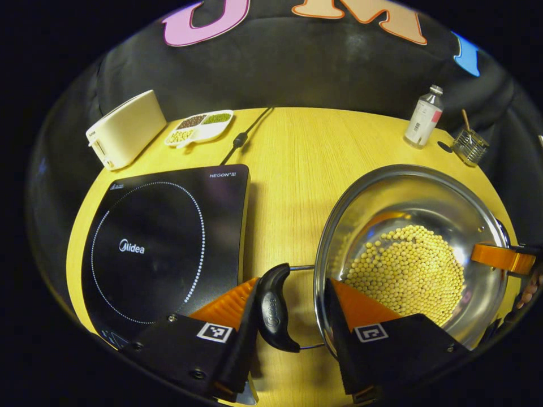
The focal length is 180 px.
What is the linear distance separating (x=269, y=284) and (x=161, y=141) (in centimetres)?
45.2

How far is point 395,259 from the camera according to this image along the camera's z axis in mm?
161

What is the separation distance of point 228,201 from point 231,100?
400mm

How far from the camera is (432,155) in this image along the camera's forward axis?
0.907 ft

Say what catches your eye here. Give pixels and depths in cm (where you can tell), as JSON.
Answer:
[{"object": "black induction cooktop", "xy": [159, 249], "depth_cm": 15.7}, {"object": "white appliance", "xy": [125, 135]}, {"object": "black handle", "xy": [274, 308], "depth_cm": 9.9}, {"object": "cable", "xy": [241, 138]}, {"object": "steel pot", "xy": [413, 191], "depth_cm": 16.0}]

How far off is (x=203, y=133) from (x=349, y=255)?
1.196 ft

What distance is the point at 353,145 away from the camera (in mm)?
298

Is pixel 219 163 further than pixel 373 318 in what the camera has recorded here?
Yes

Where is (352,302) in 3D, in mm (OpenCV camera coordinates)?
(49, 71, 90)

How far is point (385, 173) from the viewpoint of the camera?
14.8 centimetres

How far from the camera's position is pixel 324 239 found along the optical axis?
12.9 cm

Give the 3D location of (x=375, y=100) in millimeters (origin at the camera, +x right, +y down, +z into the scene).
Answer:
(269, -321, 353)

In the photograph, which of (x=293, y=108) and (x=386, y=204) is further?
(x=293, y=108)

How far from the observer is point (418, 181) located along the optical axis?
148 mm

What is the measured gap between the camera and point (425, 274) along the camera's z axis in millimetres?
140

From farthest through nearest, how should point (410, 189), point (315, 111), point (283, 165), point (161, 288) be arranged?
point (315, 111), point (283, 165), point (410, 189), point (161, 288)

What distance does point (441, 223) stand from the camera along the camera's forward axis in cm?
15.7

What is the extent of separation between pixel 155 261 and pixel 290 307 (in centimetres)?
14.8
